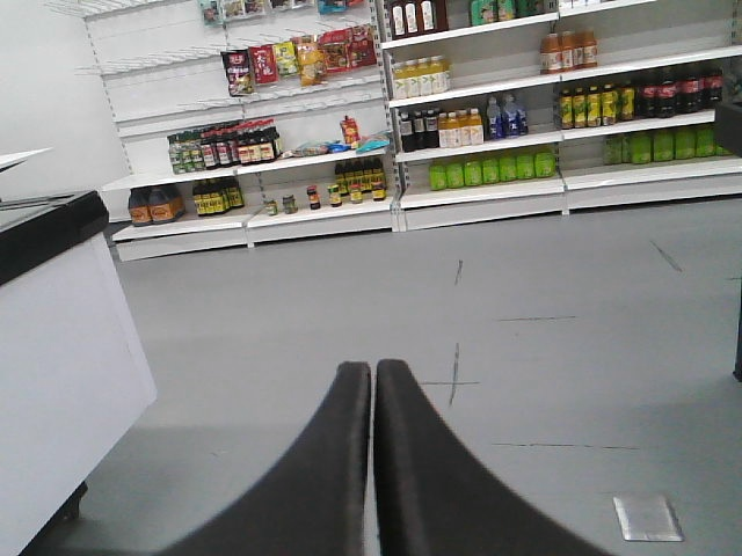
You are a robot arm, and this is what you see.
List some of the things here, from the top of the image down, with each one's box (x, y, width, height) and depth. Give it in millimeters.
1. white shelf: [381, 12, 178, 38]; 2812 mm
2. white shelf: [558, 45, 184, 37]; 2728 mm
3. red snack bag: [248, 45, 30, 40]; 3344 mm
4. white shelf: [388, 74, 172, 34]; 2951 mm
5. white shelf: [561, 110, 154, 30]; 2849 mm
6. green bottle: [675, 127, 21, 33]; 3014 mm
7. white shelf: [395, 129, 167, 34]; 3008 mm
8. green bottle: [653, 130, 22, 32]; 3050 mm
9. green bottle: [630, 132, 22, 32]; 3073 mm
10. green bottle: [499, 154, 18, 28]; 3190 mm
11. white shelf: [562, 156, 180, 34]; 3060 mm
12. green bottle: [482, 159, 18, 25]; 3230 mm
13. green bottle: [464, 160, 19, 26]; 3214 mm
14. green bottle: [429, 164, 19, 27]; 3276 mm
15. white shelf: [400, 177, 163, 33]; 3325 mm
16. white shelf: [112, 207, 145, 35]; 3599 mm

